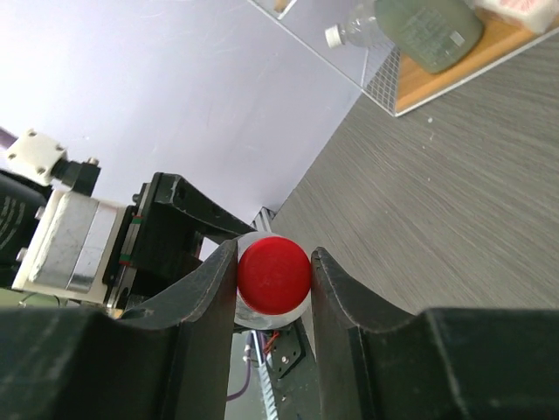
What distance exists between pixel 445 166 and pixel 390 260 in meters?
0.135

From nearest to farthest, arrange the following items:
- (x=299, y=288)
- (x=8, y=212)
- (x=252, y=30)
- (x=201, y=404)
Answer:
(x=201, y=404)
(x=299, y=288)
(x=8, y=212)
(x=252, y=30)

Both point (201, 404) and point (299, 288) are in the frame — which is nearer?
point (201, 404)

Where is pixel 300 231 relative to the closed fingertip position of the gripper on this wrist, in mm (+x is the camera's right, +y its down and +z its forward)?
(39, 24, 505)

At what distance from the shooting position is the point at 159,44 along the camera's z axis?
2.011ft

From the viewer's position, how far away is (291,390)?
49.1 cm

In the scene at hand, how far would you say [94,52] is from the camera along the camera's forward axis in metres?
0.599

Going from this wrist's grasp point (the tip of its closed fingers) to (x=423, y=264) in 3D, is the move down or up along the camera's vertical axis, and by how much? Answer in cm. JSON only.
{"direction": "down", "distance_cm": 4.6}

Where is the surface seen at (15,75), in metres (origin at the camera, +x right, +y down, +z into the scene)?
(-0.463, -0.233, 0.591)

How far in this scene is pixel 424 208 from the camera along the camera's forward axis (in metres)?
0.426

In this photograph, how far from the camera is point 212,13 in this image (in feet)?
1.981

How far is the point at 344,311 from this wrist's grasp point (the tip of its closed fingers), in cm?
7.5

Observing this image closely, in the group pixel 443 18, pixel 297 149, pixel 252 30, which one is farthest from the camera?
pixel 297 149

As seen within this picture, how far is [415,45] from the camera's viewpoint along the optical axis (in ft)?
1.461

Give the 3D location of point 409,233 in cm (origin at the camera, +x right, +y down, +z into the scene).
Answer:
(16.2, 3.0, 43.0)

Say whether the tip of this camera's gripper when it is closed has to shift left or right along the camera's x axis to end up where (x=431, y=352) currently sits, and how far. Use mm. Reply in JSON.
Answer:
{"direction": "right", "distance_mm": 20}

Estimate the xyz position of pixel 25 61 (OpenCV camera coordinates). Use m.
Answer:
(-0.440, -0.255, 0.583)

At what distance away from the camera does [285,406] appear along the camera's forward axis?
1.602 feet

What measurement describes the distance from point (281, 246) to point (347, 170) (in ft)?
1.558

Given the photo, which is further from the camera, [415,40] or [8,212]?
[415,40]

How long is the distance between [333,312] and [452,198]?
368mm

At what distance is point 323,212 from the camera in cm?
61.1

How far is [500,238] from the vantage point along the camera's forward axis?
1.092ft

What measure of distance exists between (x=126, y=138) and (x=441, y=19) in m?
0.587

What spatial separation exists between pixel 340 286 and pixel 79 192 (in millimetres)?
126

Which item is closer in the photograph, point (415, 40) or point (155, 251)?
point (155, 251)

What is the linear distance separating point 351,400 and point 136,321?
46mm
